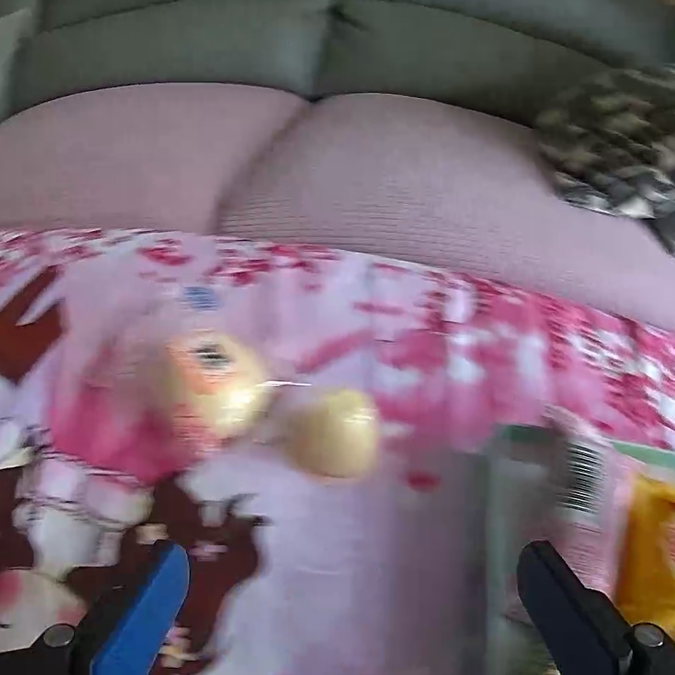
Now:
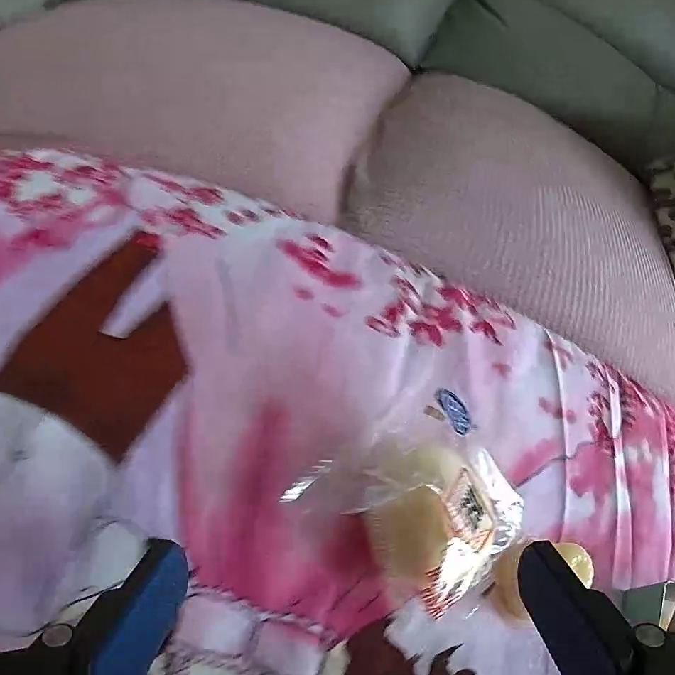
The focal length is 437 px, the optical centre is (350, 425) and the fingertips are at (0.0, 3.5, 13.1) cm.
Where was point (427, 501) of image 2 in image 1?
[165, 355]
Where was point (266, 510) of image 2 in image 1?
[96, 398]
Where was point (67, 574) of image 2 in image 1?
out of view
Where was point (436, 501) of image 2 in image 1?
[170, 354]
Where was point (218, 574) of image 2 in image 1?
[66, 444]
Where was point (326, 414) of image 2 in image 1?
[139, 335]
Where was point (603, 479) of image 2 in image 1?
[435, 355]
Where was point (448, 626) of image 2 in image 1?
[237, 475]
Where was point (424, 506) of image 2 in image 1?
[164, 360]
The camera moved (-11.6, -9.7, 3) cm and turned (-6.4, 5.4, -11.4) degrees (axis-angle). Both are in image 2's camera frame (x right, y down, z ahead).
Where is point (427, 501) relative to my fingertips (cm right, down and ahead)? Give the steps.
Same point in image 1: (165, 355)
Lens distortion: significant, but it mostly cancels in the depth
Corrected for the turn = (165, 355) rotated by (6.4, -5.4, 11.4) degrees = (132, 257)
Shift in x = 132 - 427 = -295 px
Pixels from centre = 132 - 350 = -218 px
Depth = (focal length * move right - pixels from centre * move ahead) / shift = (437 * (-11.6) - (-218) * 3) / (-295) = (-5069.2 - (-654)) / (-295) = -4415.2 / (-295) = 15.0 cm
Right of the camera = (x - centre x) * depth / focal length = (427 - 350) * 15.0 / 437 = 2.6 cm
Down from the camera = (y - centre y) * depth / focal length = (501 - 425) * 15.0 / 437 = 2.6 cm
From the fingertips = (right, down, depth) - fingertips = (2.6, 2.6, 15.0) - (0.0, 3.5, 13.1) = (2.6, -0.9, 1.9) cm
Between the fingers? no
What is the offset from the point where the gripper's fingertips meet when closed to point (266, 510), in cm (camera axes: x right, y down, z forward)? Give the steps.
Same point in image 1: (96, 398)
Lens distortion: significant, but it mostly cancels in the depth
Corrected for the turn = (96, 398) rotated by (6.4, -5.4, 11.4) degrees = (48, 287)
Shift in y = 287 - 510 = -223 px
Pixels from centre = 287 - 425 = -138 px
Depth = (focal length * move down - pixels from centre * move ahead) / shift = (437 * (-9.7) - (-138) * 3) / (-223) = (-4238.9 - (-414)) / (-223) = -3824.9 / (-223) = 17.2 cm
Right of the camera = (x - centre x) * depth / focal length = (266 - 350) * 17.2 / 437 = -3.3 cm
Down from the camera = (y - centre y) * depth / focal length = (510 - 425) * 17.2 / 437 = 3.3 cm
From the fingertips = (right, down, depth) - fingertips = (-3.3, 3.3, 17.2) - (0.0, 3.5, 13.1) = (-3.3, -0.2, 4.1) cm
Between the fingers? no
